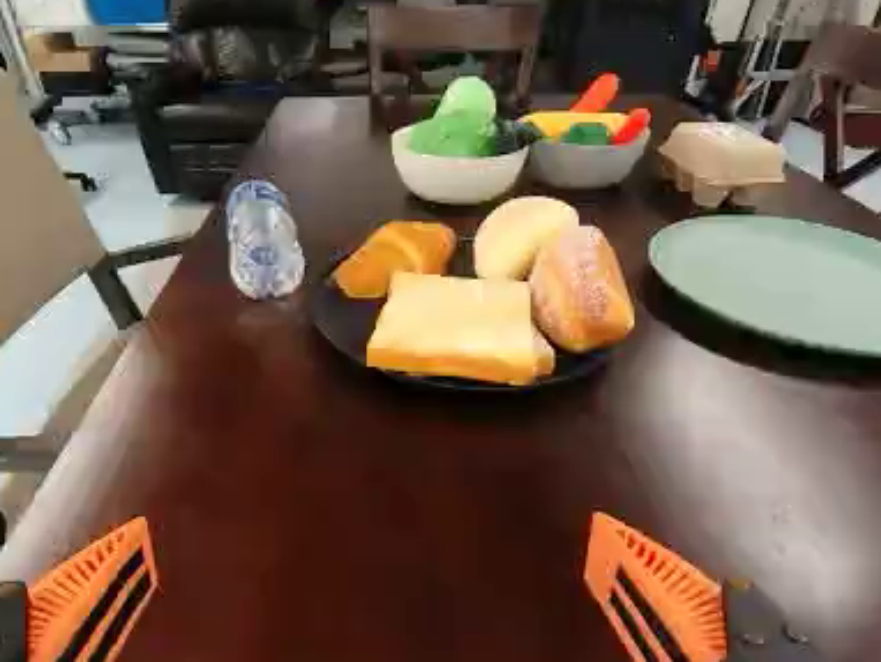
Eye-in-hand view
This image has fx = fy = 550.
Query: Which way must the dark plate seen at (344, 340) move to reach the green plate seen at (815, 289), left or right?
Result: right
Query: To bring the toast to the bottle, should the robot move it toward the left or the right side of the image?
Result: left
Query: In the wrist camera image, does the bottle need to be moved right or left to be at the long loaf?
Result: right
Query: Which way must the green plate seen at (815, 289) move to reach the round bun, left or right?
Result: left
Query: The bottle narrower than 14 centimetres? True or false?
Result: True.
